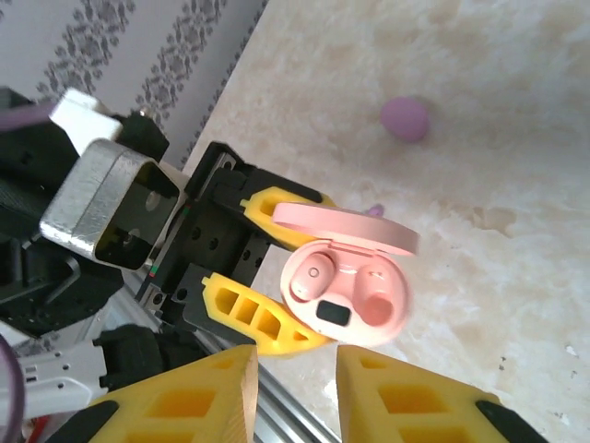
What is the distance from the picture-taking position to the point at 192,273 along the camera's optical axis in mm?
179

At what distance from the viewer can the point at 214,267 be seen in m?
0.20

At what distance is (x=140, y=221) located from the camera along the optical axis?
152 mm

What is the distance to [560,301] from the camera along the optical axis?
31.1 centimetres

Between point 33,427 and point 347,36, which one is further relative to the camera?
point 33,427

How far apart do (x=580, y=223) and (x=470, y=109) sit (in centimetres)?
16.2

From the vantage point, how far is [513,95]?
379 millimetres

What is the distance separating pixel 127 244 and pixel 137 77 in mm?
582

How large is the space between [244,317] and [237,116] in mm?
522

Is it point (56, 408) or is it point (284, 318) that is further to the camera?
point (56, 408)

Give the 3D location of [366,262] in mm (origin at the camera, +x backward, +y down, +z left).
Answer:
(-152, 16, -30)

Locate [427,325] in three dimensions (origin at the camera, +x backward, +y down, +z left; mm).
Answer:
(-366, 101, -134)

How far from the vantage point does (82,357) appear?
15.23 inches

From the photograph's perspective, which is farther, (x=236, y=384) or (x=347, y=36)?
(x=347, y=36)

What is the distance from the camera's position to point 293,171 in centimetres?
52.2

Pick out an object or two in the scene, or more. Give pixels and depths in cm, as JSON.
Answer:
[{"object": "open pink case", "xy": [361, 297], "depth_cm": 15.0}]

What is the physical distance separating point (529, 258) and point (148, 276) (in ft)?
1.07

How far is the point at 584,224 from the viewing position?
1.035 feet
